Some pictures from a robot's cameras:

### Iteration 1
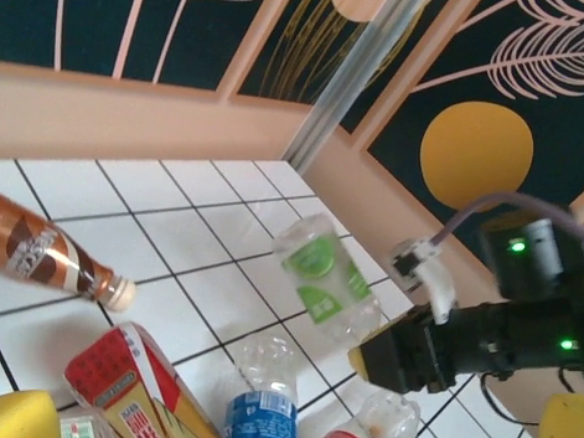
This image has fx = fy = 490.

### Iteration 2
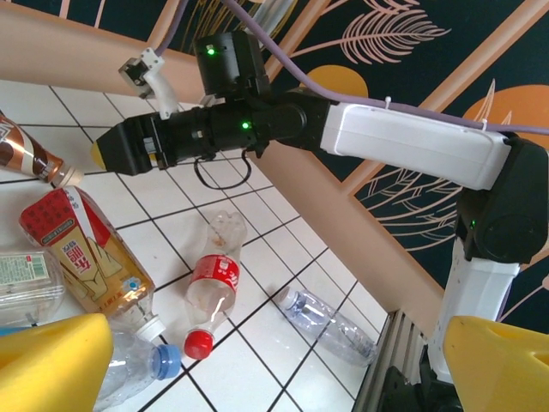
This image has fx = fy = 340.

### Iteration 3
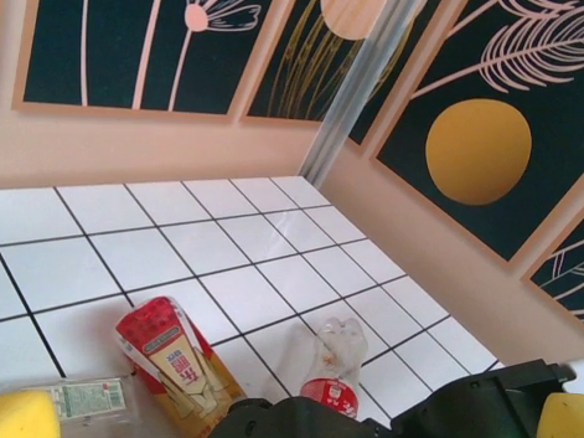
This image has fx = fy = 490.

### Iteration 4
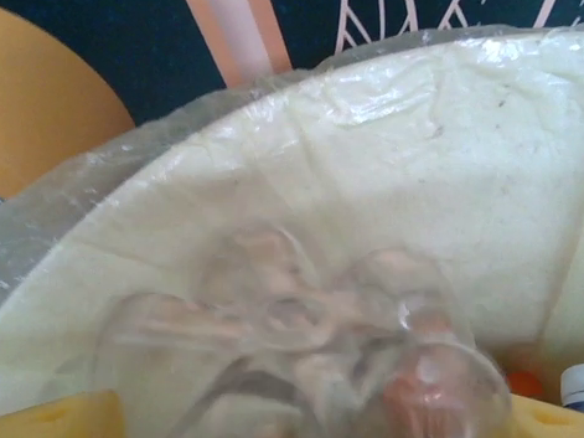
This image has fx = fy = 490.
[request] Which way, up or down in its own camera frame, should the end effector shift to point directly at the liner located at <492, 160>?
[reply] Up.
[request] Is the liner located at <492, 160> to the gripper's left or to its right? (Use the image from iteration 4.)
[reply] Right.
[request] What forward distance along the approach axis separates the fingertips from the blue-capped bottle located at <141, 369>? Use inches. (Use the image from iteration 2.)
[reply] 5.8 in.
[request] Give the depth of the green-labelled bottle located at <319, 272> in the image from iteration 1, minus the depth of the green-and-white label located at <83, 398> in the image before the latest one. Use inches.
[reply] 4.2 in.
